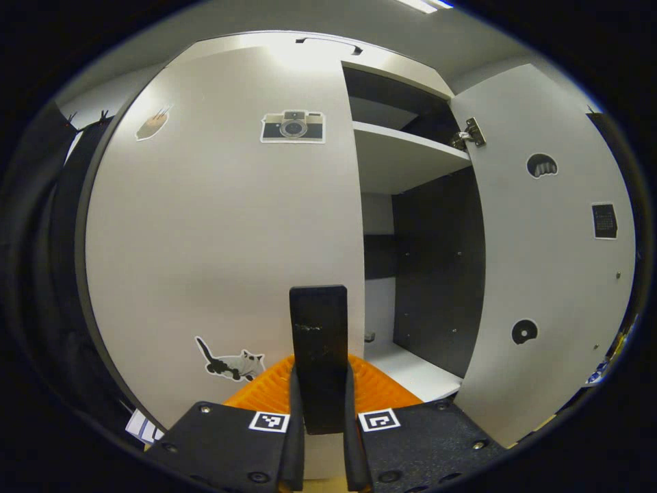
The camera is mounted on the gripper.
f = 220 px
how far is point (482, 272) from point (489, 294) in real life
Tell me briefly. -> Around 44mm, point to point.
how far is point (371, 264) from point (381, 209) in real life
Tell me briefly. -> Around 151mm, point to point.
how far is point (185, 257) from point (185, 150) in real life
Tell me briefly. -> Around 107mm, point to point.
how far away is point (482, 272) from the camera in this shot
Tell me briefly. -> 289mm.
Depth estimate for point (185, 150), please. Tell me briefly. -> The camera is 146mm from point (185, 150).
Would you say point (185, 257) or point (371, 264) is farther from the camera? Tell me briefly. -> Point (371, 264) lies farther out.
Can you tell me whether point (280, 101) or point (489, 294) is closer to the camera? Tell me briefly. -> Should be point (280, 101).
Depth estimate for point (381, 209), please. Tell me briefly. -> That's 512mm.
